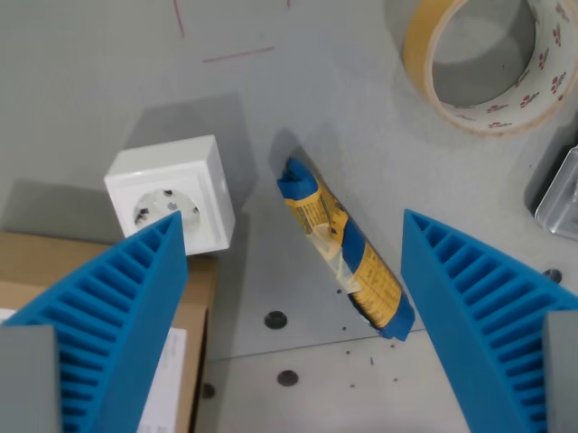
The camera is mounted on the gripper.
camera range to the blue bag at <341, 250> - 36 cm
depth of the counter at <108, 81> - 33 cm
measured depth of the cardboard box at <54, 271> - 35 cm
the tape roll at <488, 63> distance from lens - 34 cm
